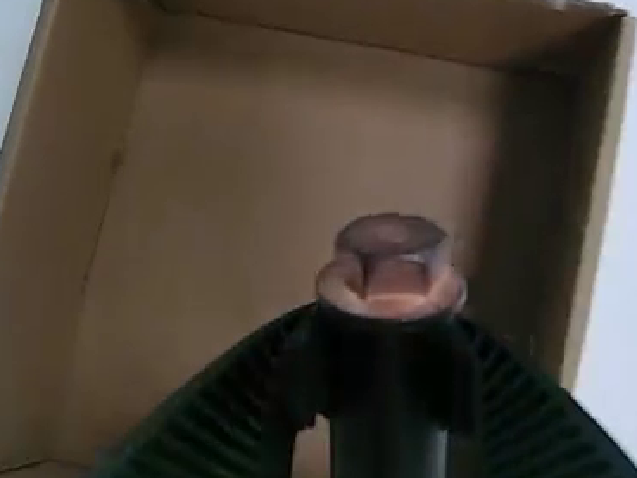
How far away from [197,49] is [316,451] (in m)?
0.13

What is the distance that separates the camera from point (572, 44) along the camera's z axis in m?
0.20

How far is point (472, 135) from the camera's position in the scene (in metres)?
0.23

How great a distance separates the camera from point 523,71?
0.744 ft

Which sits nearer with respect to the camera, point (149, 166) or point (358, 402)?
point (358, 402)

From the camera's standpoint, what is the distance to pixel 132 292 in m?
0.25

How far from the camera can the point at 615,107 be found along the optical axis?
177 millimetres

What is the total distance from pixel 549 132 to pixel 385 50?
0.06 metres

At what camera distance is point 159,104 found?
25.5 cm

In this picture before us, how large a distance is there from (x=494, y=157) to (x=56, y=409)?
15.2 cm

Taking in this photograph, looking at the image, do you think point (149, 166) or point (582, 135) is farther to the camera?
point (149, 166)

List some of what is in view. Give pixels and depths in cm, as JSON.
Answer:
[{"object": "copper bolt", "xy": [394, 264], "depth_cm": 11.6}, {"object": "open cardboard box", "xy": [107, 154], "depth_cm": 25.0}, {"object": "black sleeve", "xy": [385, 439], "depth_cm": 12.6}]

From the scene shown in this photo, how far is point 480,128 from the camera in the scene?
0.752 feet

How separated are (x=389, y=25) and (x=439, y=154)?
1.61 inches

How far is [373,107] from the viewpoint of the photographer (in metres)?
0.24

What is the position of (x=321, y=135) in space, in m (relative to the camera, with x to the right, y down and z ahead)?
(0.001, -0.032, 0.241)

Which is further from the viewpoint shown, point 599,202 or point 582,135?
point 582,135

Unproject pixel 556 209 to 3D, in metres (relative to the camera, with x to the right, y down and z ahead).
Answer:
(0.069, -0.008, 0.220)
